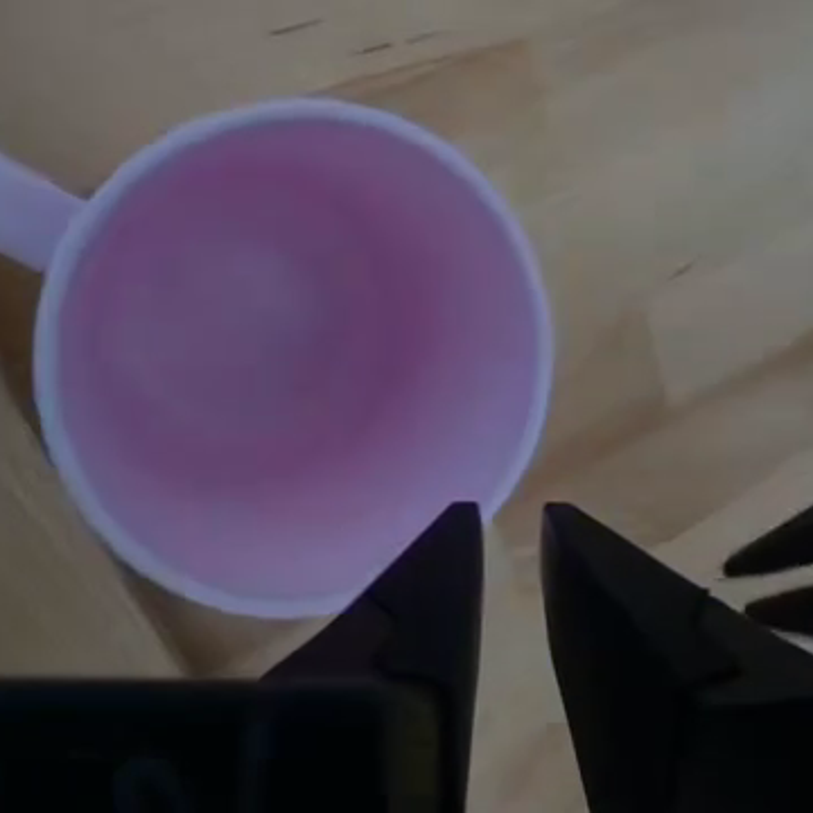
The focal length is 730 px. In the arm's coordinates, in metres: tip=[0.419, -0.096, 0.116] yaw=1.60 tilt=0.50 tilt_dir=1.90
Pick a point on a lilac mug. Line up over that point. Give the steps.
Lilac mug: at (290, 378)
Where the gripper would land: (315, 421)
Offset right in the image ~ -0.003 m
Offset up in the image ~ 0.010 m
Image right, in the arm's axes = (cos(yaw), sin(yaw)) = (cos(1.60), sin(1.60)) = (-0.029, 1.000)
Image up, in the arm's axes = (-sin(yaw), cos(yaw)) = (-1.000, -0.029)
Move = offset right * image right + offset up * image up = -0.003 * (-0.029, 1.000) + 0.010 * (-1.000, -0.029) = (-0.010, -0.003) m
New position = tip + move = (0.419, -0.096) + (-0.010, -0.003) = (0.409, -0.099) m
Distance to move = sqrt((-0.010)**2 + (-0.003)**2) = 0.010 m
Lined up before moving (within 0.02 m)? 0.010 < 0.02, so yes
